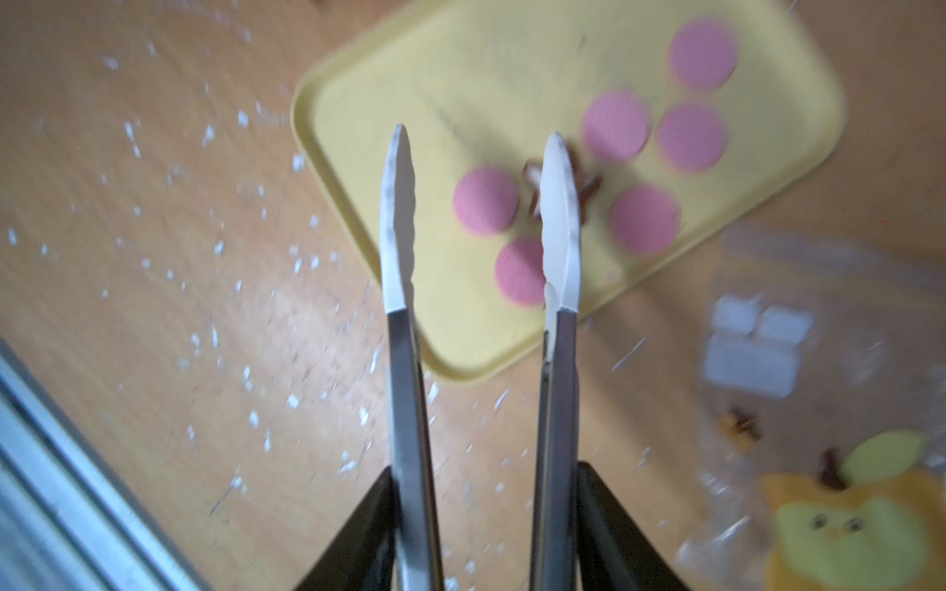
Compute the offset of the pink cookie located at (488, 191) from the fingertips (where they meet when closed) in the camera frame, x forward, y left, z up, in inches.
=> [4.9, -0.2, 4.4]
